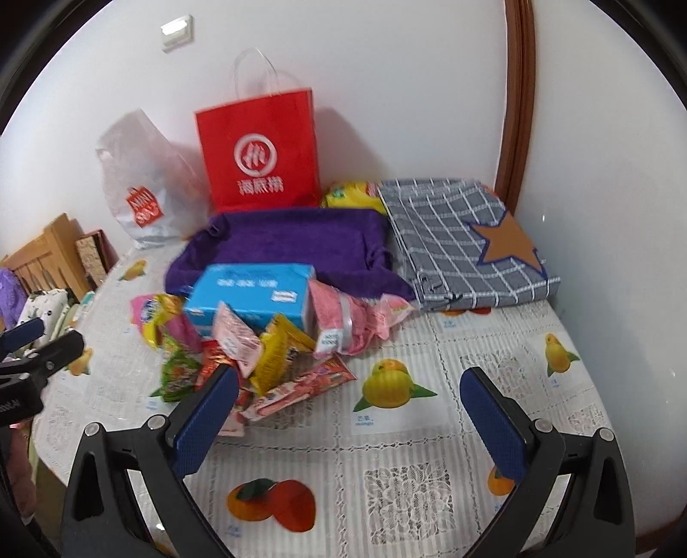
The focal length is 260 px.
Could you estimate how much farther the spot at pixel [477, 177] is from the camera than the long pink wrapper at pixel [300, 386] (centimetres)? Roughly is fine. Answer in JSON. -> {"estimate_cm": 34}
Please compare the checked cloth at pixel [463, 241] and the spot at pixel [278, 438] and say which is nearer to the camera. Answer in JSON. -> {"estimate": "spot at pixel [278, 438]"}
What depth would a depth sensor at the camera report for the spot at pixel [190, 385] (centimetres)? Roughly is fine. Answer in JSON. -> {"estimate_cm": 24}
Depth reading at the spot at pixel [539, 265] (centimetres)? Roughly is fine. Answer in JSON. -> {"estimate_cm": 35}
